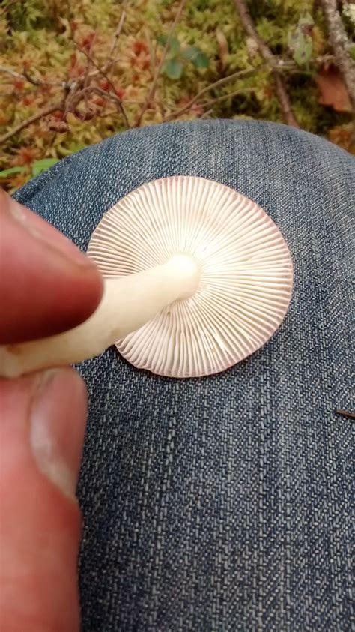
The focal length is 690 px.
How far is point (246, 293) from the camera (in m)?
0.296
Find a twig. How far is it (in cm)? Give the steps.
Position in the image: (212, 88)
Edge pixels: (165, 118), (264, 64)
Apparent span = √((264 − 165)² + (118 − 64)²) = 113 px
Real span ≈ 7.0 cm
Depth = focal length × real span / apparent span = 690 × 7.0 / 113 = 42.7 cm
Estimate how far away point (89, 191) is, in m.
0.327
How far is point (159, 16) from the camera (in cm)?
43.4
